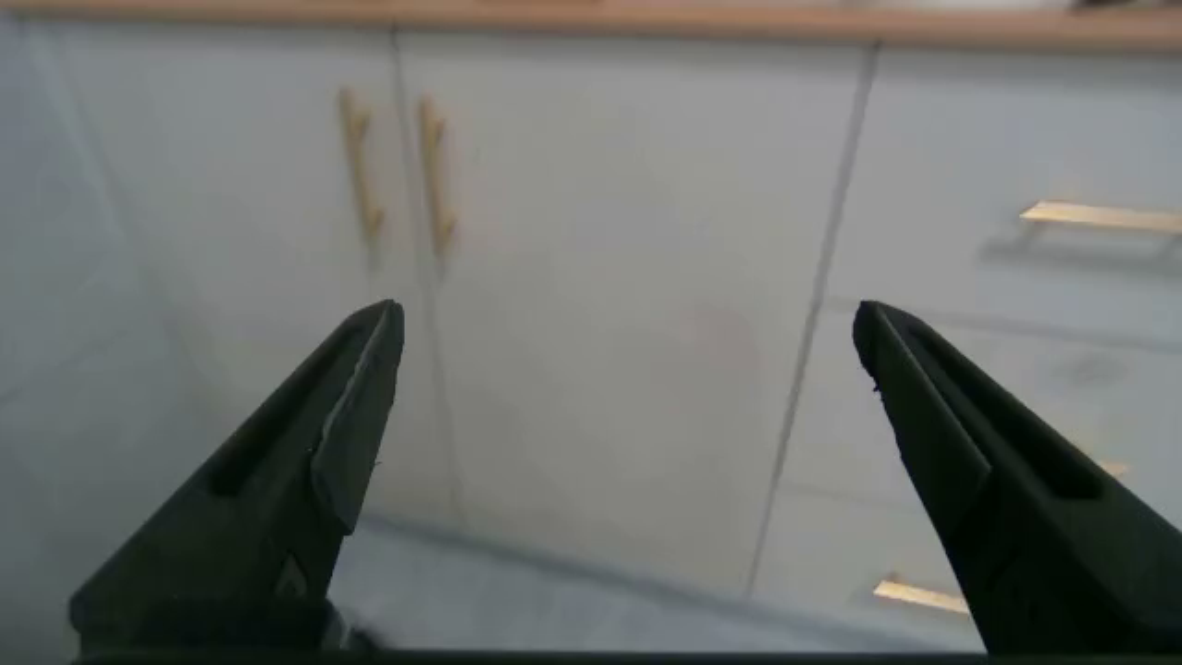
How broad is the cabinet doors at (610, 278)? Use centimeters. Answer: Just about 40.9 centimeters.
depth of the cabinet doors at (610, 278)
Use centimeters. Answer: The cabinet doors at (610, 278) sits about 64.0 centimeters away.
